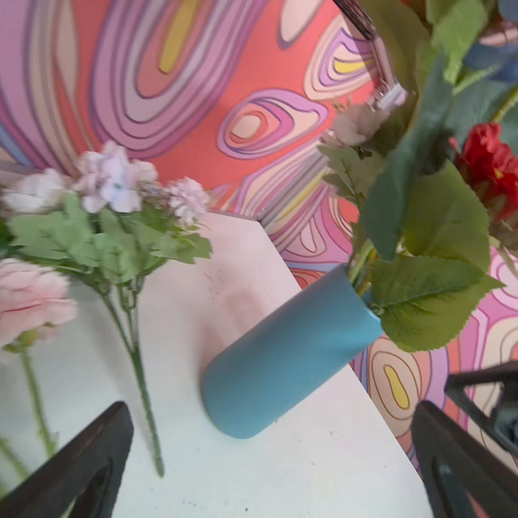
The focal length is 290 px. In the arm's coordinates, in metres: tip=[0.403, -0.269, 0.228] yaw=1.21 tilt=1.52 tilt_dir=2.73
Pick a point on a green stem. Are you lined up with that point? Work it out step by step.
Green stem: pixel (45, 437)
Spot straight below the gripper: below the image
Error right in the image: about -0.034 m
Error up in the image: about 0.060 m
Image right, in the arm's axes = (cos(yaw), sin(yaw)) = (cos(1.21), sin(1.21)) = (0.353, 0.936)
Image up, in the arm's axes = (-sin(yaw), cos(yaw)) = (-0.936, 0.353)
Move = error right * image right + error up * image up = -0.034 * (0.353, 0.936) + 0.060 * (-0.936, 0.353) = (-0.068, -0.011) m
New position = tip + move = (0.403, -0.269) + (-0.068, -0.011) = (0.335, -0.280) m
Distance to move = sqrt((-0.068)^2 + (-0.011)^2) = 0.069 m
Lined up (within 0.02 m)? 0.069 >= 0.02, so no
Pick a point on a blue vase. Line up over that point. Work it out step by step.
Blue vase: pixel (293, 351)
Spot straight below the gripper: below the image
Error right in the image: about 0.102 m
Error up in the image: about 0.139 m
Image right, in the arm's axes = (cos(yaw), sin(yaw)) = (cos(1.21), sin(1.21)) = (0.353, 0.936)
Image up, in the arm's axes = (-sin(yaw), cos(yaw)) = (-0.936, 0.353)
Move = error right * image right + error up * image up = 0.102 * (0.353, 0.936) + 0.139 * (-0.936, 0.353) = (-0.094, 0.145) m
New position = tip + move = (0.403, -0.269) + (-0.094, 0.145) = (0.309, -0.124) m
Distance to move = sqrt((-0.094)^2 + 0.145^2) = 0.173 m
Lined up before moving (within 0.02 m)? 0.173 >= 0.02, so no
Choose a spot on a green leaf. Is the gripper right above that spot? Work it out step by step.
Green leaf: pixel (446, 223)
Spot straight below the gripper: below the image
Error right in the image: about 0.070 m
Error up in the image: about 0.107 m
Image right, in the arm's axes = (cos(yaw), sin(yaw)) = (cos(1.21), sin(1.21)) = (0.353, 0.936)
Image up, in the arm's axes = (-sin(yaw), cos(yaw)) = (-0.936, 0.353)
Move = error right * image right + error up * image up = 0.070 * (0.353, 0.936) + 0.107 * (-0.936, 0.353) = (-0.075, 0.103) m
New position = tip + move = (0.403, -0.269) + (-0.075, 0.103) = (0.328, -0.166) m
Distance to move = sqrt((-0.075)^2 + 0.103^2) = 0.127 m
Lined up (within 0.02 m)? 0.127 >= 0.02, so no
